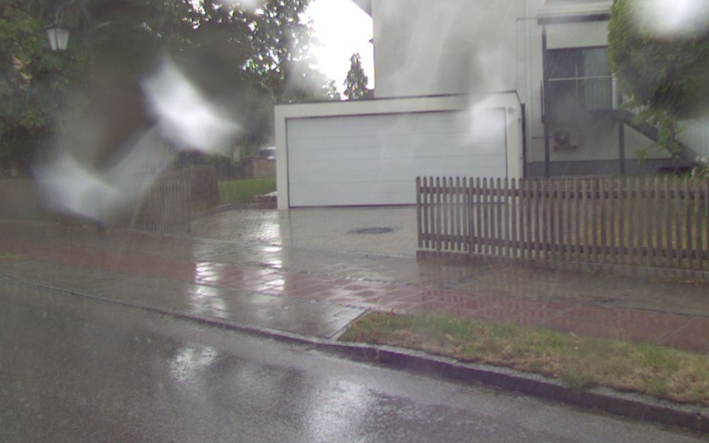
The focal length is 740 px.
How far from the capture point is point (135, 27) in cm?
2040

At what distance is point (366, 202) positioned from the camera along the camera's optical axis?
18360 millimetres

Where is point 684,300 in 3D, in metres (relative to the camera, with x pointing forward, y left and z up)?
(7.87, -3.50, -0.81)

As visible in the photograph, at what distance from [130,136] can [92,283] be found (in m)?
10.5

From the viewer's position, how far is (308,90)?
2170cm

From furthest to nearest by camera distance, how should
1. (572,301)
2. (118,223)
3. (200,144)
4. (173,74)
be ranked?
(200,144)
(173,74)
(118,223)
(572,301)

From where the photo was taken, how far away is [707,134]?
21.7 metres

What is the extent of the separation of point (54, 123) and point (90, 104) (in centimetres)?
104

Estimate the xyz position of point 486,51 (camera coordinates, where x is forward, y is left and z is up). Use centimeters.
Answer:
(2316, -419, 522)

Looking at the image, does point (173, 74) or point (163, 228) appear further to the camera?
point (173, 74)

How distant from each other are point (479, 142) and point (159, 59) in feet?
30.3

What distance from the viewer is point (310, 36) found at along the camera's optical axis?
78.2 feet

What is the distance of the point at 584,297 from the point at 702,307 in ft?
4.01

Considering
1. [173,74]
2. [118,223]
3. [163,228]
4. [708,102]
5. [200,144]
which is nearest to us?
[708,102]

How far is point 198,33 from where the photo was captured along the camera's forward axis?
70.9ft

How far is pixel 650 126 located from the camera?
67.6 ft

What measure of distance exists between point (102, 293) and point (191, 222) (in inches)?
189

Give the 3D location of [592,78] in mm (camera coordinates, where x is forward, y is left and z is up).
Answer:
(22607, -7362, 4302)

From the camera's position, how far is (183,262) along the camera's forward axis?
38.0 ft

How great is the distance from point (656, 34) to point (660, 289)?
481cm

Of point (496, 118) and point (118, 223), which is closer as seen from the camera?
point (118, 223)

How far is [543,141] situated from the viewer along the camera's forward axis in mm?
22956

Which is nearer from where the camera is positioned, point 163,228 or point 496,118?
point 163,228
